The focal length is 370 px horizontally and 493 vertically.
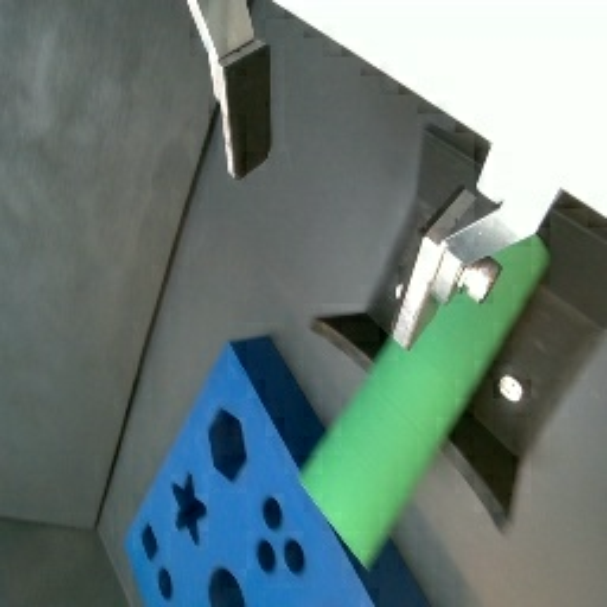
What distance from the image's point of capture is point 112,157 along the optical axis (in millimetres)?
355

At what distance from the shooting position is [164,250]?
394 millimetres

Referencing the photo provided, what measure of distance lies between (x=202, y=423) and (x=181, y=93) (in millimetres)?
228

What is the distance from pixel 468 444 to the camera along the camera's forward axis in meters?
0.20

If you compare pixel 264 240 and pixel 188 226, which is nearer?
pixel 264 240

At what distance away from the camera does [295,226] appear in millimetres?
313

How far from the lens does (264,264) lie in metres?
0.33

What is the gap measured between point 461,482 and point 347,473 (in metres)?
0.12

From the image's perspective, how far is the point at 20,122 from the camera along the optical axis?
332 millimetres

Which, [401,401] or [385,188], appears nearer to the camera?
[401,401]

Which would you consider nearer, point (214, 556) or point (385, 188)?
point (385, 188)

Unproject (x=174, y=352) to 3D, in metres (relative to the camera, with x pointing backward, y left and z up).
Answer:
(-0.407, 0.134, -0.038)

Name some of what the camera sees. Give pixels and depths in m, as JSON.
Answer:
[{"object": "dark fixture", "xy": [544, 356], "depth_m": 0.208}, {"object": "board", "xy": [226, 510], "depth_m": 0.295}]

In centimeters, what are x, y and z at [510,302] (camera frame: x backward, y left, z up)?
(-18.6, -10.8, 0.1)

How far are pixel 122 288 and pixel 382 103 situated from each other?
11.83 inches

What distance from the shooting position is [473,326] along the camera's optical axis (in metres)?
0.18

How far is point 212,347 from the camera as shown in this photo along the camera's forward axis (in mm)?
373

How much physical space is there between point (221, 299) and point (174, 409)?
11.8 cm
